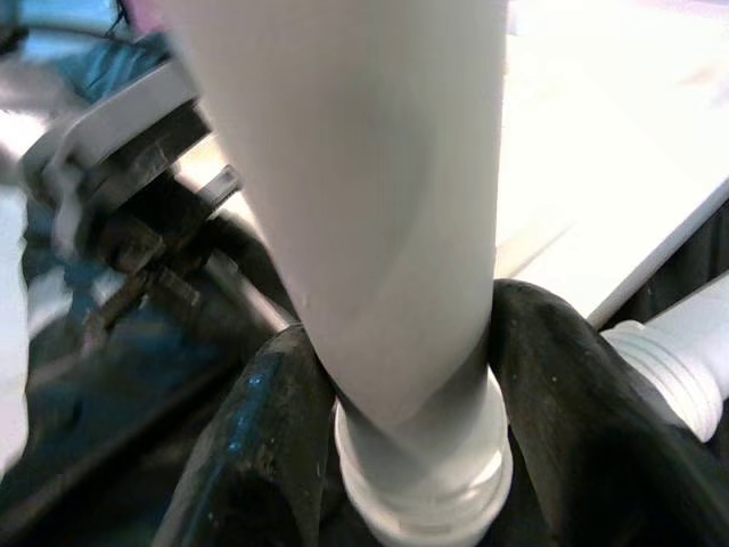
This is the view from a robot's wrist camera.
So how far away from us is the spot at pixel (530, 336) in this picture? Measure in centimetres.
roughly 6.9cm
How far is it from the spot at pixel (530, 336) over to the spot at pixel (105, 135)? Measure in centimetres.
roughly 11.6cm
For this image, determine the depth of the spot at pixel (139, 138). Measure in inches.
roughly 5.0in
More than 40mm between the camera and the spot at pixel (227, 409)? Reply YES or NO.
YES
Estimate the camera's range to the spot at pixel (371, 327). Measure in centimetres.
roughly 6.7cm
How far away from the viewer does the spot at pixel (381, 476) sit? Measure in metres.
roughly 0.092m
